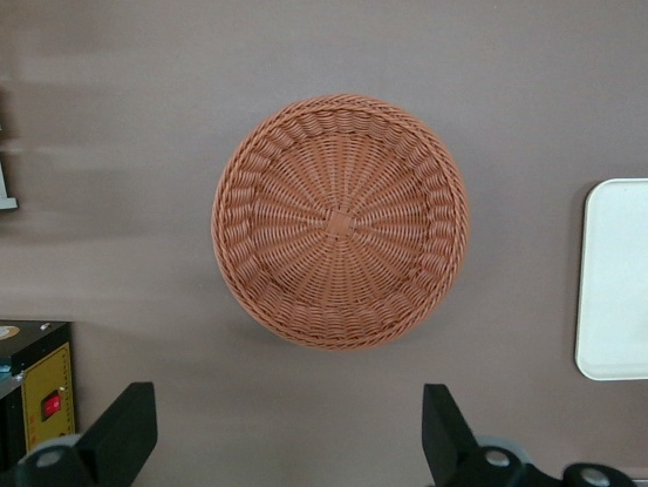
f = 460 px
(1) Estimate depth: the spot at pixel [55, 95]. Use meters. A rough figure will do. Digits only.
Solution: 0.55
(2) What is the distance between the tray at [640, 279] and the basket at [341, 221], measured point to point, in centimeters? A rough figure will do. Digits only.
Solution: 40
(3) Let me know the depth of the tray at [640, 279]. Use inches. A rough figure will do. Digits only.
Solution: 23
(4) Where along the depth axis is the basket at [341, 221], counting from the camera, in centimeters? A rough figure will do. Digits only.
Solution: 56
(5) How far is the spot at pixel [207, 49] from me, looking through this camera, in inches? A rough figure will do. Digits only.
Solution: 21
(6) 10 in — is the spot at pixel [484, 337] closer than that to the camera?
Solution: no
